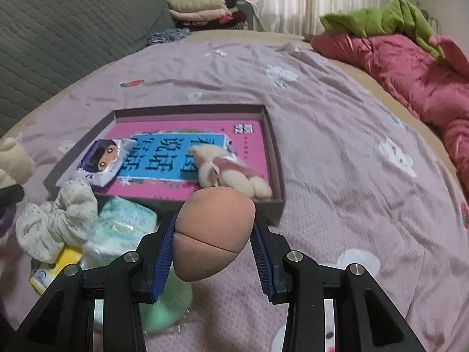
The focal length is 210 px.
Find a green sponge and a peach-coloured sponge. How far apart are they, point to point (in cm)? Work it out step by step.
Green sponge: at (168, 303), depth ≈ 12.1 cm
Peach-coloured sponge: at (214, 230), depth ≈ 9.3 cm
Gap in the image plane ≈ 7.5 cm
Depth gap = 12.1 - 9.3 = 2.8 cm
Straight-line distance = sqrt(gap in the image plane^2 + depth gap^2) = sqrt(7.5^2 + 2.8^2) = 8.0 cm
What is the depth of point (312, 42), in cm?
87.2
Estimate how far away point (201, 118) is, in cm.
37.6
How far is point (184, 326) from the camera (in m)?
0.13
